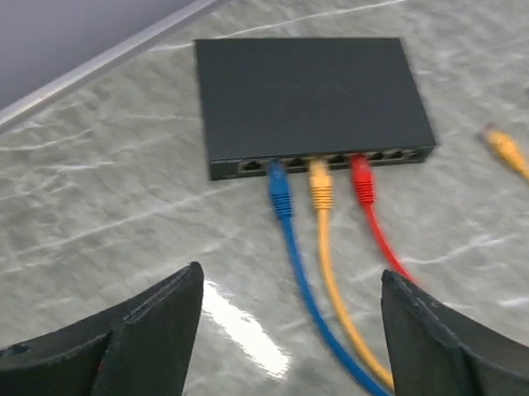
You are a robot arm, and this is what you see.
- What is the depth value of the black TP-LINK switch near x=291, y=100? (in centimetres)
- 28.6cm
